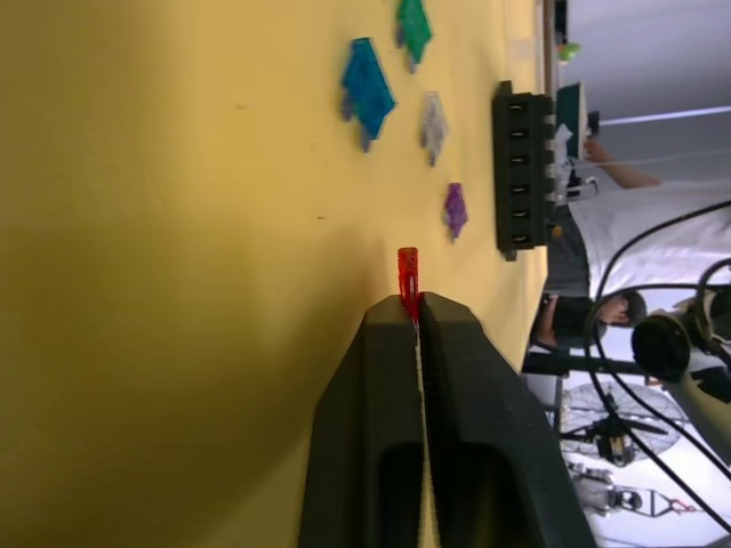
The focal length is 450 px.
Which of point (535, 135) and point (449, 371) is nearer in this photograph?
point (449, 371)

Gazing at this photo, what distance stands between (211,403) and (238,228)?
2.6 centimetres

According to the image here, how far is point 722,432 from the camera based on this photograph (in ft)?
1.30

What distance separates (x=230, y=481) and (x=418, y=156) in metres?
0.11

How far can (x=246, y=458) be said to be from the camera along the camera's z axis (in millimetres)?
71

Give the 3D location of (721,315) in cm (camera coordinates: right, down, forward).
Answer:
(32.7, 3.8, 40.2)

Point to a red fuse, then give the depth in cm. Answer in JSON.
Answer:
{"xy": [407, 275], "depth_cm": 9.9}

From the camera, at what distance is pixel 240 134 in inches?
2.80

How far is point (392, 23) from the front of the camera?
12.9 centimetres

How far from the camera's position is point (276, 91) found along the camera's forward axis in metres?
0.08

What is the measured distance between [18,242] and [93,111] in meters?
0.02

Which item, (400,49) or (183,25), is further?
(400,49)

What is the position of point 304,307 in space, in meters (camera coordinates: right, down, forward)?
(-0.011, 0.006, 0.085)

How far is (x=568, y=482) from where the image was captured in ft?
0.17

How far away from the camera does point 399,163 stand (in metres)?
0.13

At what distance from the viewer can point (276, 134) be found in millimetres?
80

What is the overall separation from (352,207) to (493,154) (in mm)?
185

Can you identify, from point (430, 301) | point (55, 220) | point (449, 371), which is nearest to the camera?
point (55, 220)
